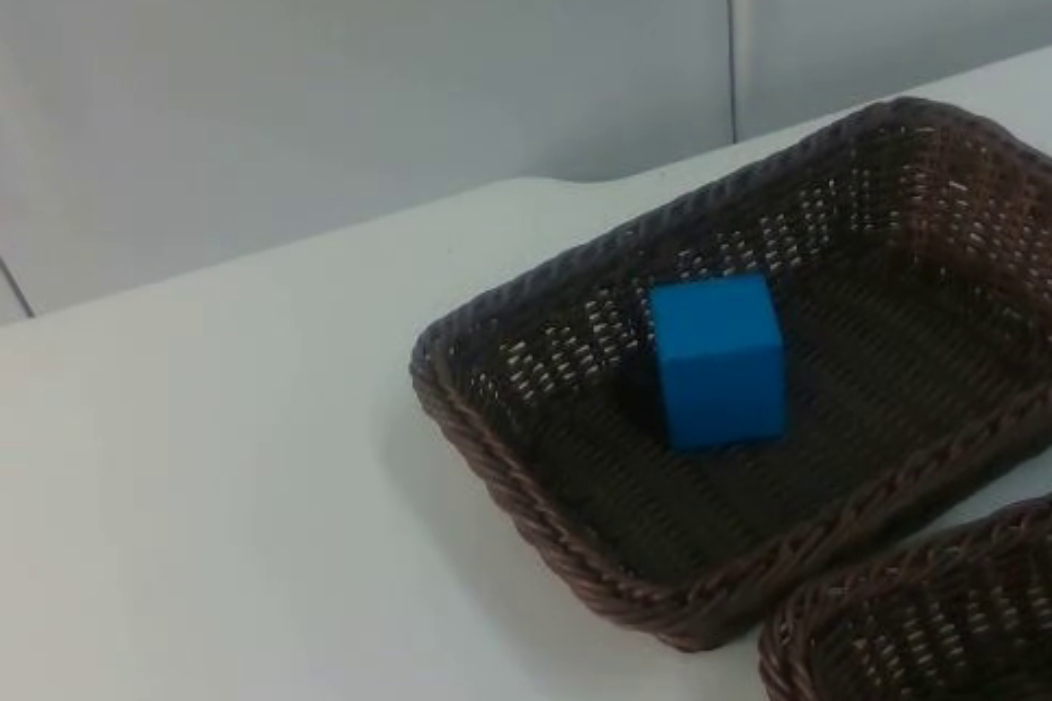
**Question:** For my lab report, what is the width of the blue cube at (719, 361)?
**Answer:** It's about 5.0 centimetres across.

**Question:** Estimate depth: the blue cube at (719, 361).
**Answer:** 52.9 centimetres.

